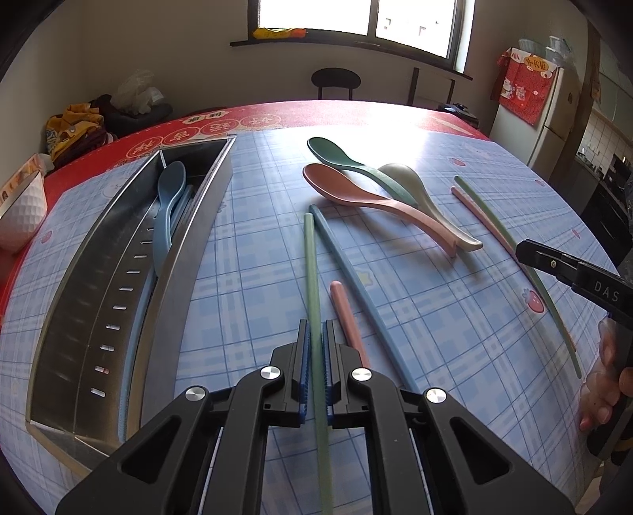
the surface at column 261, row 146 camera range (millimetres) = 287
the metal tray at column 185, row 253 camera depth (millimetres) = 125
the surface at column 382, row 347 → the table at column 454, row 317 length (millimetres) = 57
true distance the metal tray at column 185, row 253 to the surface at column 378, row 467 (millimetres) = 133
